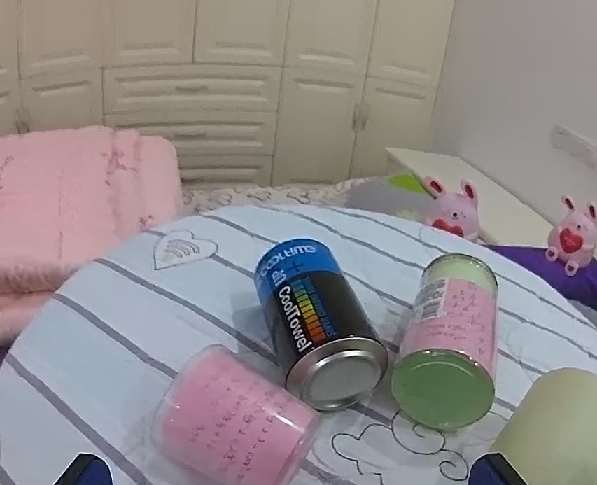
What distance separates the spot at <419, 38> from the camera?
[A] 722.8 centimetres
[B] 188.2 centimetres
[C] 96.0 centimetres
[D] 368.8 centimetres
[B]
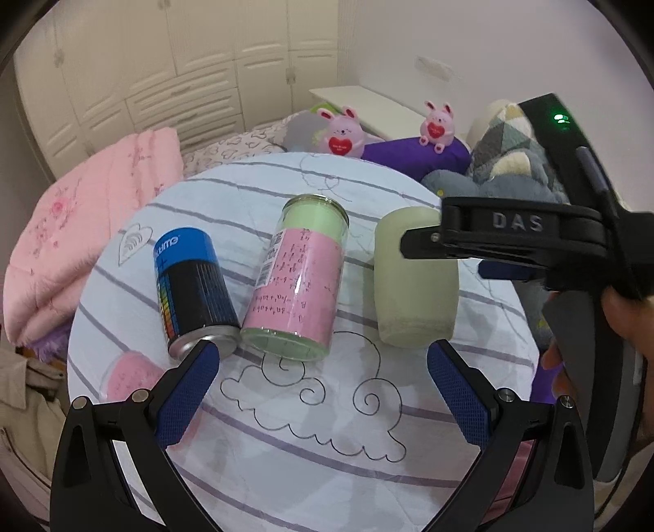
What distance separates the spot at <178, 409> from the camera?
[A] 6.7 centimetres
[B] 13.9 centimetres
[A]
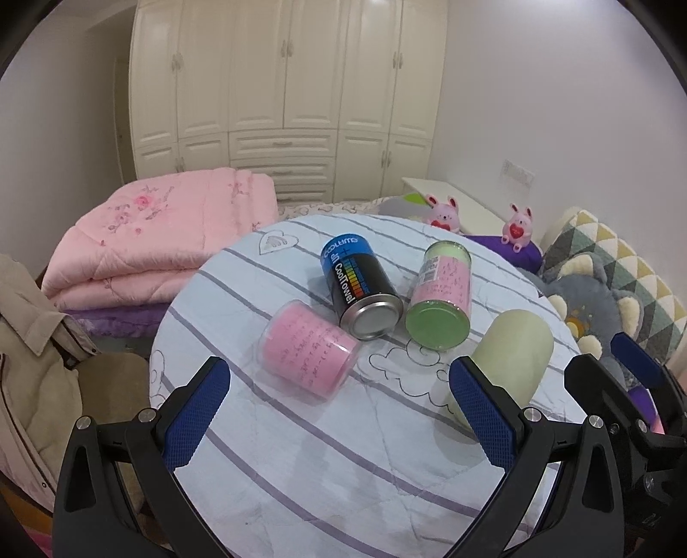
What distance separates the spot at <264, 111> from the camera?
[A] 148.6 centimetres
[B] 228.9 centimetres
[A]
